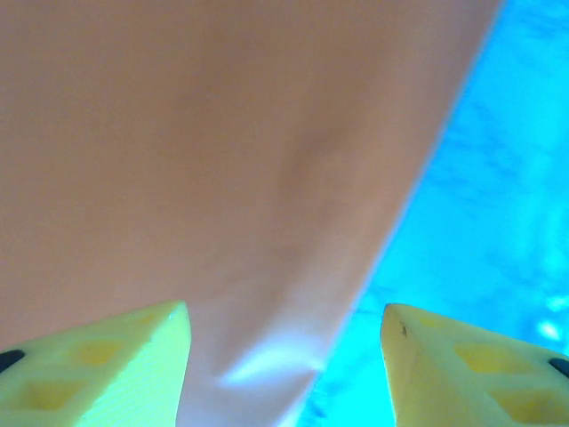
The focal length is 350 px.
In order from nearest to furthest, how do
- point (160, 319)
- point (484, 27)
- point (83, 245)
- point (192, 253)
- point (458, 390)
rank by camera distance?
1. point (458, 390)
2. point (160, 319)
3. point (83, 245)
4. point (192, 253)
5. point (484, 27)

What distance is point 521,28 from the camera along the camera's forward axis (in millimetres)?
264

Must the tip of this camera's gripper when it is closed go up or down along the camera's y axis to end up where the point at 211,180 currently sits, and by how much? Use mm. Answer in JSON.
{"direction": "up", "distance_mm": 44}

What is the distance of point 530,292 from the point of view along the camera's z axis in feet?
1.09

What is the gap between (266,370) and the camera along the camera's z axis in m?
0.19

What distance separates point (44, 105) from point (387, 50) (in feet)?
0.56

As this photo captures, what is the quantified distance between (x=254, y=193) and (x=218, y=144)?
1.17 inches

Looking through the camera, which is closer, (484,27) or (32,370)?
(32,370)

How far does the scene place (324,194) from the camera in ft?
0.60

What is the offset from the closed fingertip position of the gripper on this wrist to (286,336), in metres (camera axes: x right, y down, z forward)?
(0.001, 0.040, 0.098)

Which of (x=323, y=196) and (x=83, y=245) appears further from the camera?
(x=323, y=196)

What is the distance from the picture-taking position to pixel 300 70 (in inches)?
6.87

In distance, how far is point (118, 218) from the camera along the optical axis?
0.14 metres

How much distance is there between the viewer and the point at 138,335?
72mm

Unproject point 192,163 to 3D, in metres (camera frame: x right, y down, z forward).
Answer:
(-0.041, -0.022, 0.156)

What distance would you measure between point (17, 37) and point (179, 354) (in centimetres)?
12.1

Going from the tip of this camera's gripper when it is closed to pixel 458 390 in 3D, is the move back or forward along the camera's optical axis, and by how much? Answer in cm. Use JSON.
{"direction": "back", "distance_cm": 3.9}

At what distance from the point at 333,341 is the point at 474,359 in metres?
0.13

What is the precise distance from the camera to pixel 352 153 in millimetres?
187

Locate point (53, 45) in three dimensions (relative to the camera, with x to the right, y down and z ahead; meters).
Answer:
(-0.083, -0.060, 0.125)

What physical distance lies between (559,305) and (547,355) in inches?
15.48

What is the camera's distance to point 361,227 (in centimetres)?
18.8

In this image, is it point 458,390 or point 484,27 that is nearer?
point 458,390

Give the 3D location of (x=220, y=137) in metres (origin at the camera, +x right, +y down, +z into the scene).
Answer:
(-0.029, -0.034, 0.160)

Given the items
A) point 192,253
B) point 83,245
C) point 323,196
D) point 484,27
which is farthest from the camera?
point 484,27

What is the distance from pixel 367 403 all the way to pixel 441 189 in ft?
0.52

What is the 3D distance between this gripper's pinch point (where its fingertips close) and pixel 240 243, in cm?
8.2
